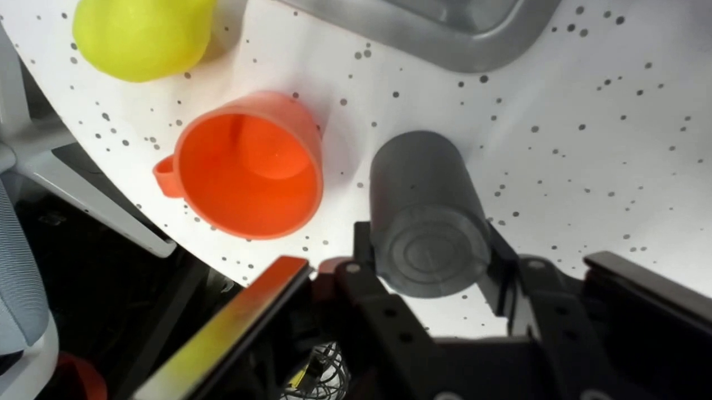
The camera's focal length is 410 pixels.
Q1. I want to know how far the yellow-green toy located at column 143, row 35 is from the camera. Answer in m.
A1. 0.139 meters.

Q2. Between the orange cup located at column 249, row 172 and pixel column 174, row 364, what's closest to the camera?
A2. Pixel column 174, row 364.

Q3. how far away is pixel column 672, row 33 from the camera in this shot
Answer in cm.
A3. 15.3 centimeters.

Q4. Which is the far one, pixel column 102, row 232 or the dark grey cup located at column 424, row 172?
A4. Pixel column 102, row 232.

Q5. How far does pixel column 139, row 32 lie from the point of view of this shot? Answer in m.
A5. 0.139 meters.

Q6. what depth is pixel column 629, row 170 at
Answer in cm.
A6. 18.1 centimeters.

